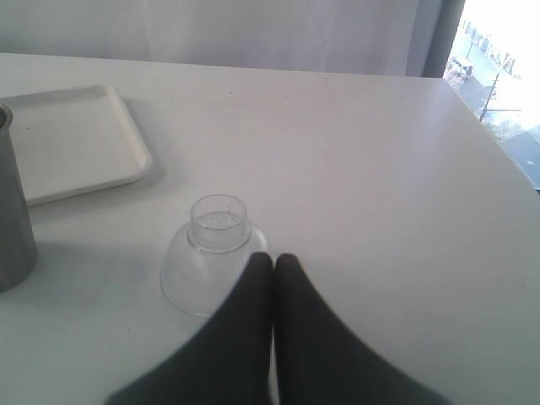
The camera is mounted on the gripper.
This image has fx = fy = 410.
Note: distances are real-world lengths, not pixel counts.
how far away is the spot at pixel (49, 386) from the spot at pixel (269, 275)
Roughly 23.2 centimeters.

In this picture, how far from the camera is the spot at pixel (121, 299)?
It's 31.3 centimeters away.

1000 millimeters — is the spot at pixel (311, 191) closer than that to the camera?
yep

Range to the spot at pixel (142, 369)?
Roughly 27.1 centimeters.

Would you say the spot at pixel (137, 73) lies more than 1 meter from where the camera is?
nope

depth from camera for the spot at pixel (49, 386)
Estimated at 25.9 centimeters.

